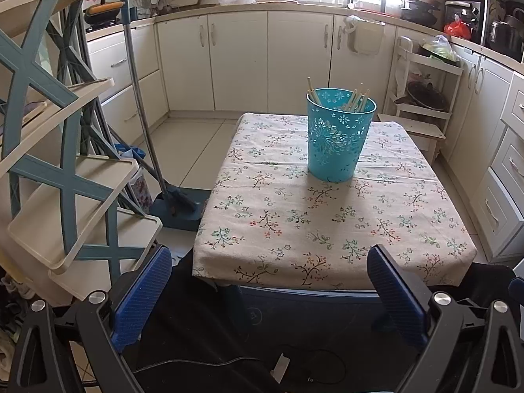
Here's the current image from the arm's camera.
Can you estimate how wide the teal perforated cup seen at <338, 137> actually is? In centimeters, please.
Roughly 11.3 cm.

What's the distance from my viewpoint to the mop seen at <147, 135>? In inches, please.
Roughly 26.0 in.

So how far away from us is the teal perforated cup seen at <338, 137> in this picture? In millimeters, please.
Roughly 414 mm.

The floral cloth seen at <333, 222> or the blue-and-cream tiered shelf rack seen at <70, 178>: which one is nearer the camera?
The blue-and-cream tiered shelf rack.

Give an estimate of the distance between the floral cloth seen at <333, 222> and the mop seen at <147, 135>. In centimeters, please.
Roughly 57.6 cm.

